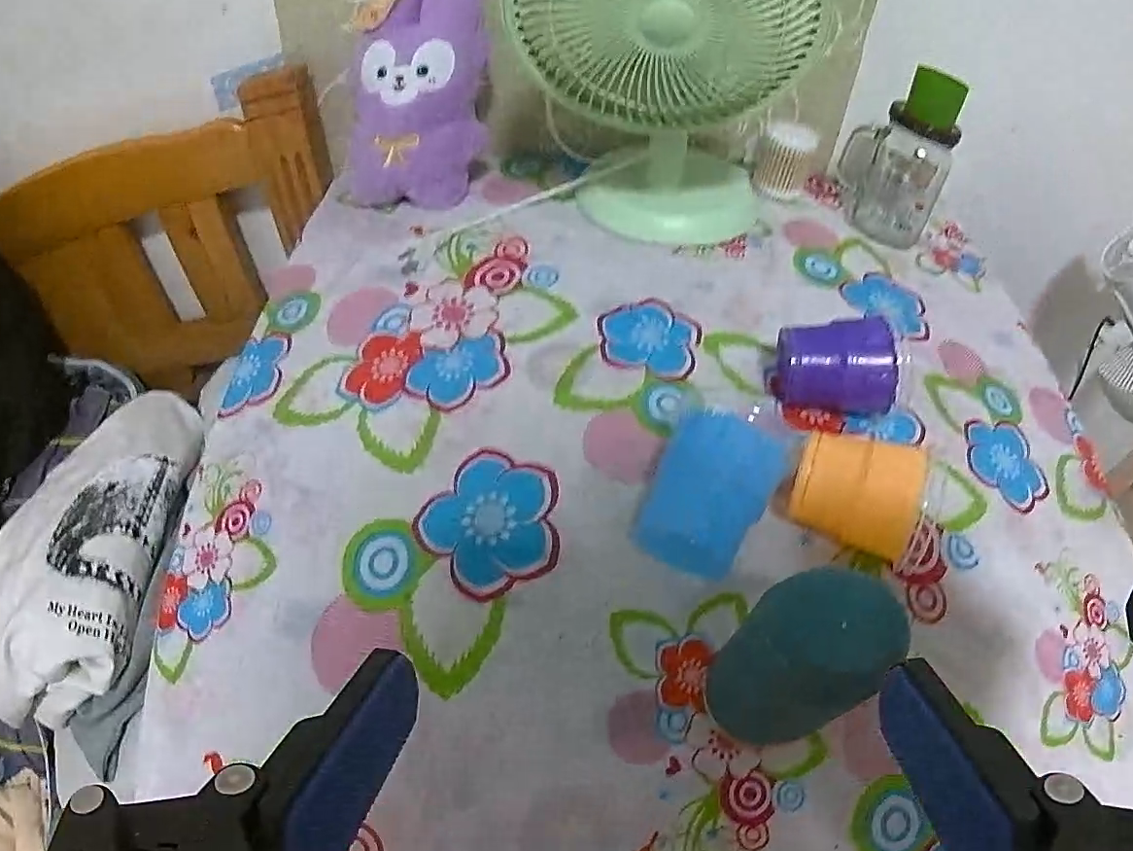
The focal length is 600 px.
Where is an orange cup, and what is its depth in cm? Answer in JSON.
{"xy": [857, 491], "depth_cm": 31.0}
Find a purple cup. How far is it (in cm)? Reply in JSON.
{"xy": [841, 365], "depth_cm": 36.5}
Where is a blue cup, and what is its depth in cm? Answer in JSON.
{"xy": [722, 470], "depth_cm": 30.1}
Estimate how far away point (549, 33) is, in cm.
30.9
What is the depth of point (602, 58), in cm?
32.1
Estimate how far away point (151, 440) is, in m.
0.483
